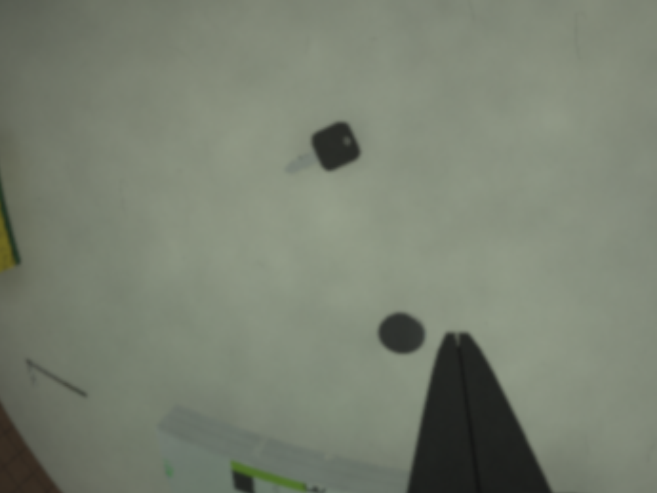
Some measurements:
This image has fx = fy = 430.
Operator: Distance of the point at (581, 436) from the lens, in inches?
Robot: 8.2 inches.
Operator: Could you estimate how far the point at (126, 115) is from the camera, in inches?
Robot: 8.8 inches.
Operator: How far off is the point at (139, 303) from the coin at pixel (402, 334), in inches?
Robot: 6.6 inches.
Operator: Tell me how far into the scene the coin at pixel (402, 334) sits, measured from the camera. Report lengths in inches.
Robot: 8.4 inches.
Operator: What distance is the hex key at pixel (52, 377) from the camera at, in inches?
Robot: 12.8 inches.
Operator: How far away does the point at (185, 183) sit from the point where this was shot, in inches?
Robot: 8.8 inches.
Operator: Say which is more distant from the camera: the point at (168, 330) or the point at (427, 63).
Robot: The point at (168, 330).
